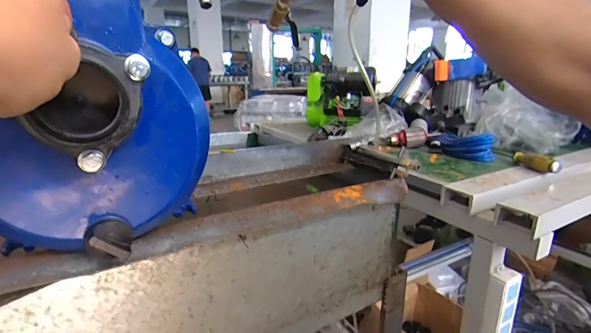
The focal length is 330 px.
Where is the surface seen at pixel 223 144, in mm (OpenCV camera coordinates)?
(-199, -62, 915)

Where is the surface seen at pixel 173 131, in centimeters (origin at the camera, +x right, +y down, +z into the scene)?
(-10.4, -2.9, 28.1)

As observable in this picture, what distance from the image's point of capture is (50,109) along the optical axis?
234 millimetres

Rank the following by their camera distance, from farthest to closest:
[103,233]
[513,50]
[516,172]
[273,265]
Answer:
[516,172] → [273,265] → [513,50] → [103,233]

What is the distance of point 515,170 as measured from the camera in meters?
0.698

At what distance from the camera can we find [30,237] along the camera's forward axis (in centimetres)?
25.5

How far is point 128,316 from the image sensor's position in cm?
34.1

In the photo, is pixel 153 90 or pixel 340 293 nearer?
pixel 153 90

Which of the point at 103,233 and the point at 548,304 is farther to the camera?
the point at 548,304

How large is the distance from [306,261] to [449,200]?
1.084 ft

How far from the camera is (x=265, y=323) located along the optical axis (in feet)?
1.443

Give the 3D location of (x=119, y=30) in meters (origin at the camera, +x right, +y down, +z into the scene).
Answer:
(-0.129, -0.099, 0.242)

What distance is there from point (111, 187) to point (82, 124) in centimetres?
5.4

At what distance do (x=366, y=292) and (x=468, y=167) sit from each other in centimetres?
38.1

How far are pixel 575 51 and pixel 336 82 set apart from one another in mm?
800

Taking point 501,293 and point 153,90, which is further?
point 501,293

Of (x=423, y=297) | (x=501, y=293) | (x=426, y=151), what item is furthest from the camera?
(x=423, y=297)

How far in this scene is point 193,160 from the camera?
29.7 centimetres

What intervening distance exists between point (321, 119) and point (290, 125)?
0.792 ft

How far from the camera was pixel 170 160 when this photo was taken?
287 mm

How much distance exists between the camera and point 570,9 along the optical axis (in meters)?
0.314

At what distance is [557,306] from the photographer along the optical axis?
3.916ft

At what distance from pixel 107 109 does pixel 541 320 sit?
4.846ft
